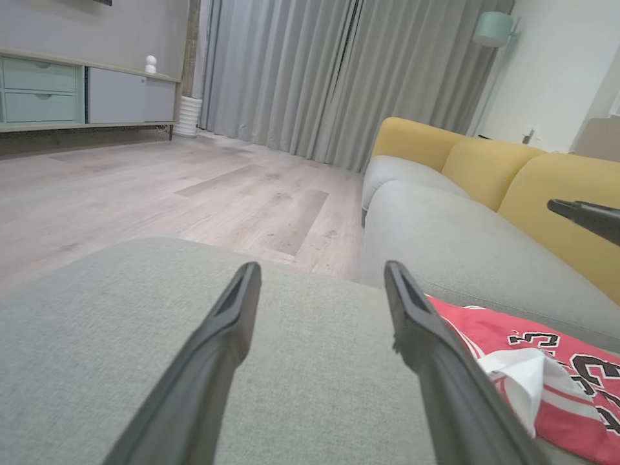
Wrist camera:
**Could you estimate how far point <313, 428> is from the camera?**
about 0.21 meters

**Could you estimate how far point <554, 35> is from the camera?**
about 2.00 meters

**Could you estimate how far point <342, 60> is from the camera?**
about 3.27 meters

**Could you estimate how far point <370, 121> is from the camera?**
about 3.40 meters

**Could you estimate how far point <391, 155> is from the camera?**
about 2.69 meters

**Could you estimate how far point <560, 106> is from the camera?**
about 1.73 meters

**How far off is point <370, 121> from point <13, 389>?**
about 3.55 meters

